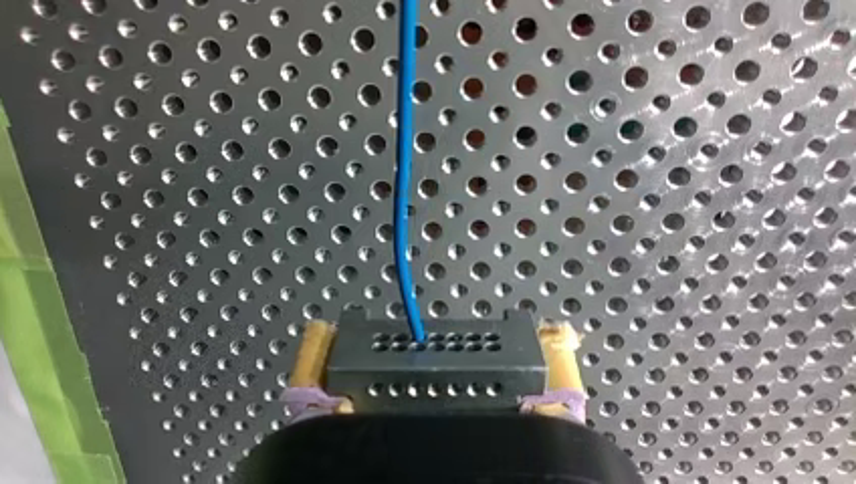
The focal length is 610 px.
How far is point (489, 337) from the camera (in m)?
0.122
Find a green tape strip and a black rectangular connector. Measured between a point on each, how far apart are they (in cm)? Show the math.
Green tape strip: pixel (41, 333), depth ≈ 30.5 cm
Black rectangular connector: pixel (435, 372), depth ≈ 11.3 cm
Gap in the image plane ≈ 19.6 cm
Depth gap = 30.5 − 11.3 = 19.2 cm
Straight-line distance = √(gap in the image plane² + depth gap²) = √(19.6² + 19.2²) = 27.4 cm
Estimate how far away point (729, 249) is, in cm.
25.7
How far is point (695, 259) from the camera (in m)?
0.260
